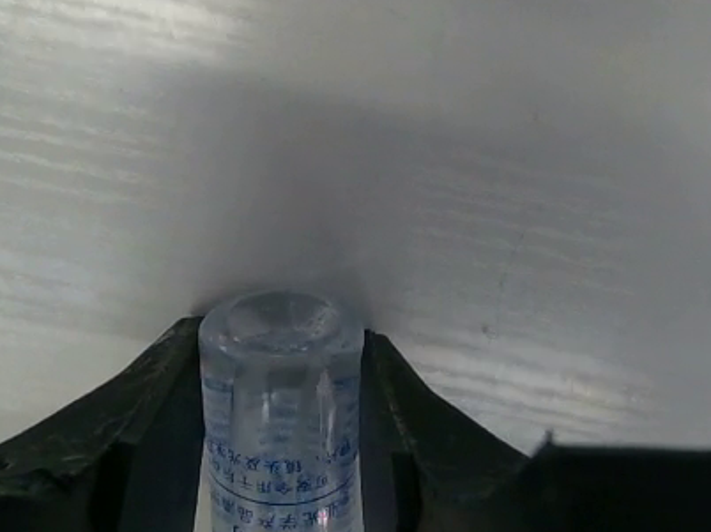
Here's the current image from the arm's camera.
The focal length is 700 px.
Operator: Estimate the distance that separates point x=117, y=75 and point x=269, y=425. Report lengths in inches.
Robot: About 2.8 inches, straight-line.
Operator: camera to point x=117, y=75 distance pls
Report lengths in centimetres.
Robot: 12.6 centimetres.
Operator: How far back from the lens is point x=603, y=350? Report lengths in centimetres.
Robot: Depth: 15.8 centimetres.
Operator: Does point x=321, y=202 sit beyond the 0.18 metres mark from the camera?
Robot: no
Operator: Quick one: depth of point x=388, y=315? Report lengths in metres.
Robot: The depth is 0.150 metres.
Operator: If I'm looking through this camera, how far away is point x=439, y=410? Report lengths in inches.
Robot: It's 3.8 inches away.
